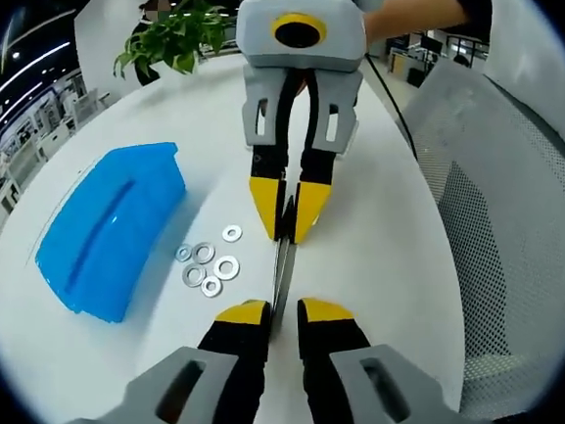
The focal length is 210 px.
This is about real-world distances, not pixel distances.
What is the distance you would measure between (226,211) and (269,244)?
0.053m

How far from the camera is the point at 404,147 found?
0.244 metres

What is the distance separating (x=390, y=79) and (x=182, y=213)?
563.2 cm

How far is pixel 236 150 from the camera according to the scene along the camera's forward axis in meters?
0.244

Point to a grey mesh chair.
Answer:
(513, 217)

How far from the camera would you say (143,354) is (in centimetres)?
9.3

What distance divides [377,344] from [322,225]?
0.100m

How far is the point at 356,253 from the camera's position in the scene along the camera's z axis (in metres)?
0.145

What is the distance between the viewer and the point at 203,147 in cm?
25.6

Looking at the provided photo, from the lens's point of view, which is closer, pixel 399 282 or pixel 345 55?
pixel 345 55

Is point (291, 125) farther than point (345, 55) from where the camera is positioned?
Yes

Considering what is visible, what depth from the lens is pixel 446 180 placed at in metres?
0.198

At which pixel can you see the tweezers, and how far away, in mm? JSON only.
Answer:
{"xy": [280, 280], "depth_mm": 135}

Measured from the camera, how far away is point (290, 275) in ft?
0.449

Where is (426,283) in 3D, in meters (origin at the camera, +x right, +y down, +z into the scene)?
(0.108, 0.055, 0.121)

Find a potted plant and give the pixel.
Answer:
(175, 35)

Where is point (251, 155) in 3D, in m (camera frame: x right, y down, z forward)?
(-0.037, -0.067, 0.235)

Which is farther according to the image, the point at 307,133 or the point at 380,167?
the point at 380,167

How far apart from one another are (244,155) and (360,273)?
7.12 inches

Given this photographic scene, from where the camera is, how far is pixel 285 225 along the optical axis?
0.155 meters
